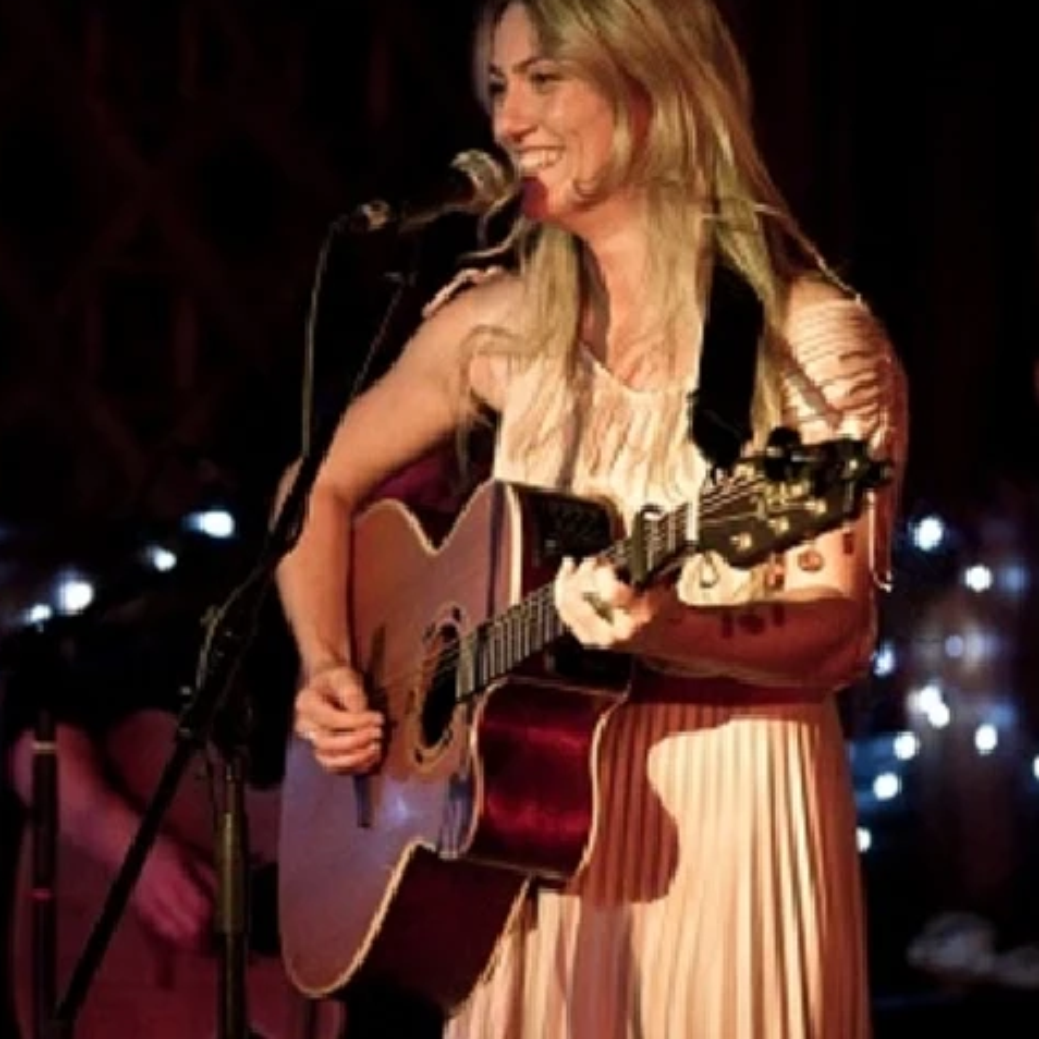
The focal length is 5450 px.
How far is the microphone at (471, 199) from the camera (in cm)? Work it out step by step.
Edge pixels: (343, 218), (514, 186)
True span parallel to the image plane ~ 15.4 cm
Apparent span = sqrt((514 - 343)**2 + (218 - 186)**2) = 174 px
Distance from the camera = focal length * true span / apparent span = 5450 * 15.4 / 174 = 482.4 cm
